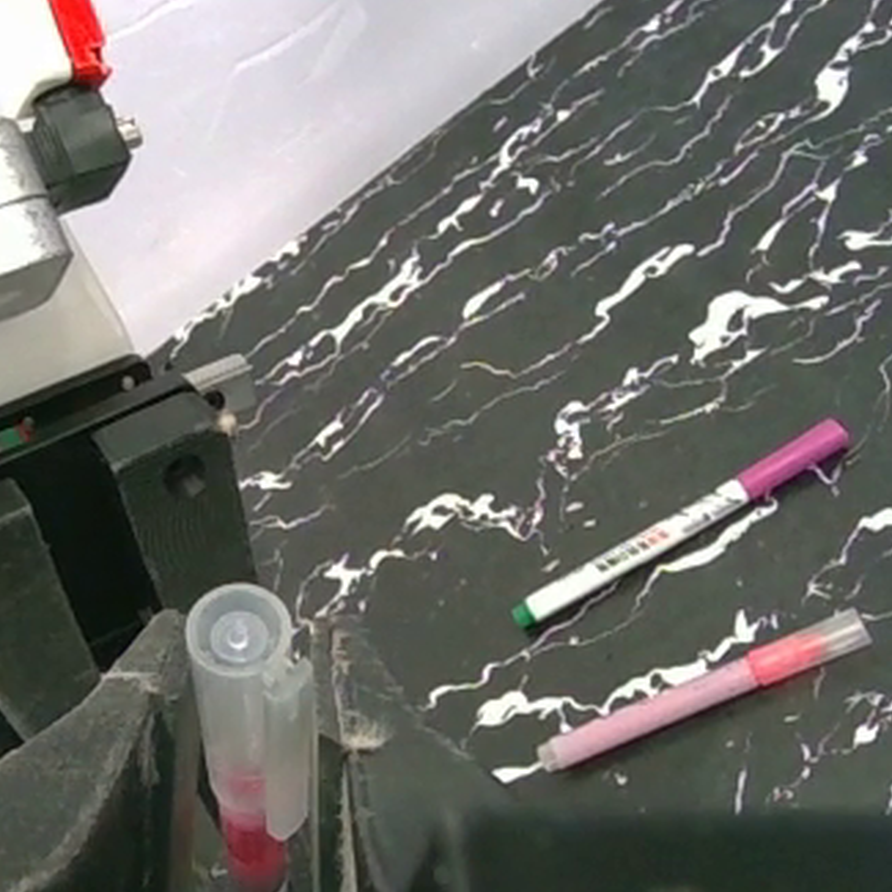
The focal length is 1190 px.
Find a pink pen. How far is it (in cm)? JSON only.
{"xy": [797, 651], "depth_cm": 40.2}
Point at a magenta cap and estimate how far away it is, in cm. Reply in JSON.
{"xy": [822, 443], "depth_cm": 44.1}
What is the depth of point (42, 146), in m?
0.18
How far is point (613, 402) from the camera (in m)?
0.52
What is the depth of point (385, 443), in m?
0.58
